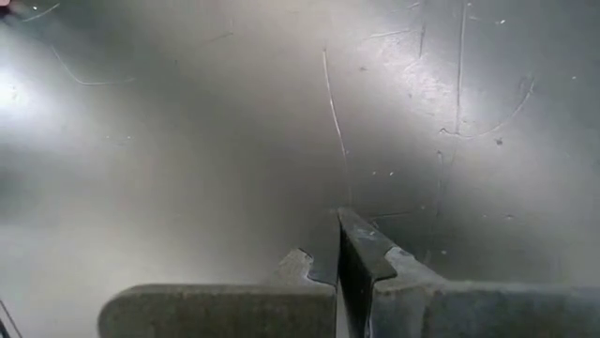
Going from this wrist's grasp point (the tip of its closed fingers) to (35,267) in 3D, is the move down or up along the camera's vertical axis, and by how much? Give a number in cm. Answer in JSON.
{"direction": "down", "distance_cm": 4.4}

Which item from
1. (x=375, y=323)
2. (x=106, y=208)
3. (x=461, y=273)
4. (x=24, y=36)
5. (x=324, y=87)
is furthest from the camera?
(x=24, y=36)

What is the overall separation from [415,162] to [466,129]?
0.074 ft

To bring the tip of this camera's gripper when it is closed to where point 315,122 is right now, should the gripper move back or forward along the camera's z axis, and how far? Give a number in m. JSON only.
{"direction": "forward", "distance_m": 0.028}

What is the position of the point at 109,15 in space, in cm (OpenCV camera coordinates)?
(-11.4, -9.1, 17.9)

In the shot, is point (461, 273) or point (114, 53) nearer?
point (461, 273)

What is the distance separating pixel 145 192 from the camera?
16.6 cm

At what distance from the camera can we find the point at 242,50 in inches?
5.90

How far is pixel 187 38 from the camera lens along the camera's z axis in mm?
161

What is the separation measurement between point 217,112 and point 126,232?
0.087 meters

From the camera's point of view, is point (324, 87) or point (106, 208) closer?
point (324, 87)

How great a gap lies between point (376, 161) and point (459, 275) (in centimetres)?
5.4

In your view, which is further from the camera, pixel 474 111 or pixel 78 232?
pixel 78 232

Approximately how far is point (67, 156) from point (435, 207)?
21.0cm

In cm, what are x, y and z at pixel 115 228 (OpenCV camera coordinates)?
(-10.5, 3.4, 17.2)

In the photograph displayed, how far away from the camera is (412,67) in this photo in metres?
0.125

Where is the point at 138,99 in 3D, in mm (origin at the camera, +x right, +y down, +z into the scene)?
(-91, -39, 170)

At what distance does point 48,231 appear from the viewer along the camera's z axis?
0.624 ft

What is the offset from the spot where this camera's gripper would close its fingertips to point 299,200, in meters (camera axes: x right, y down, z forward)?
(-0.011, -0.004, 0.029)

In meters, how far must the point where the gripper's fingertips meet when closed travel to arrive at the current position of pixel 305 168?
0.035

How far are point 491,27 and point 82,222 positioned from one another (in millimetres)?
232

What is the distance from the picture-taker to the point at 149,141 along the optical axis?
16.6 centimetres

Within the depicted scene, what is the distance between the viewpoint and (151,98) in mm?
167

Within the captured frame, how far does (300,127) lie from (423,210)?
63 mm

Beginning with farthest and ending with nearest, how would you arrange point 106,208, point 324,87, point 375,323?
point 106,208 → point 324,87 → point 375,323

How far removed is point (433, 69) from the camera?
122 millimetres

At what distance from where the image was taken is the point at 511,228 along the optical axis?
0.111m
